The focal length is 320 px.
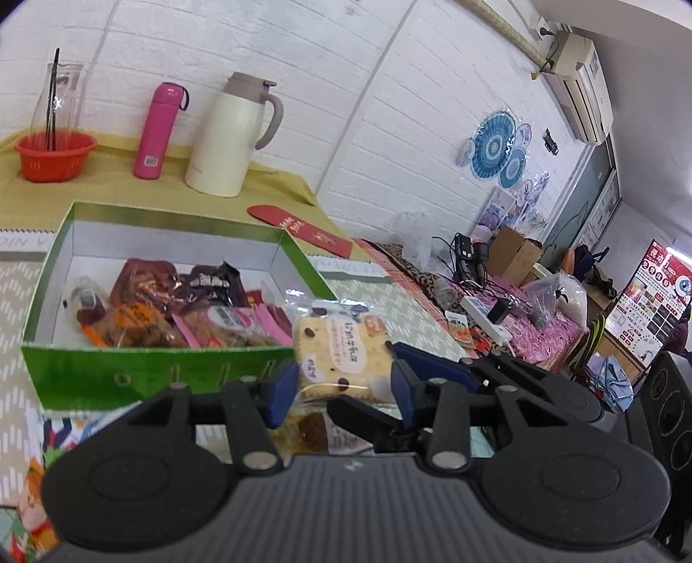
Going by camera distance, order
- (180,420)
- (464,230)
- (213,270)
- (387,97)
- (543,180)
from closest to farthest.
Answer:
(180,420)
(213,270)
(387,97)
(464,230)
(543,180)

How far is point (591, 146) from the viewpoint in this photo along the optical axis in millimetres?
1643

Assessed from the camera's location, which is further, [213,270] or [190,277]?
[213,270]

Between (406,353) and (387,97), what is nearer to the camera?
(406,353)

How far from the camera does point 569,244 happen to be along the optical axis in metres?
2.50

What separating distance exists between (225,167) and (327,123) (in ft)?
1.06

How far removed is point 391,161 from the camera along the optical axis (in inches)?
37.65

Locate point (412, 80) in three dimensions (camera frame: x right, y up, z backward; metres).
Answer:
(0.165, 0.611, -0.799)

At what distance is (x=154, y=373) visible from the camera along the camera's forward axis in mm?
178

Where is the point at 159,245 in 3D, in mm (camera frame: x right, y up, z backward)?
(-232, 50, -325)

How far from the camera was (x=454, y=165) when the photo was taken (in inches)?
44.00

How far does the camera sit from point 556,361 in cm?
134.5

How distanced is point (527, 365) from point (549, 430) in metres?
0.14

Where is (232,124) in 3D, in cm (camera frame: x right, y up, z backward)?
(-24.4, 32.1, -54.0)

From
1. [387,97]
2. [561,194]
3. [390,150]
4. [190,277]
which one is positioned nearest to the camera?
[190,277]

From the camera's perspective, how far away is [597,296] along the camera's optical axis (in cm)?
203.1

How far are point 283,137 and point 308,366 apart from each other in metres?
0.72

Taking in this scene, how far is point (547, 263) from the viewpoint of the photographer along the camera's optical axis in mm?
2350

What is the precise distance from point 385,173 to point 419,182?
17.0cm

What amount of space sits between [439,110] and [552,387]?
3.291ft

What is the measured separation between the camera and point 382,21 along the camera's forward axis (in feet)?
2.07

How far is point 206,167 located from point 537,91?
1404 mm
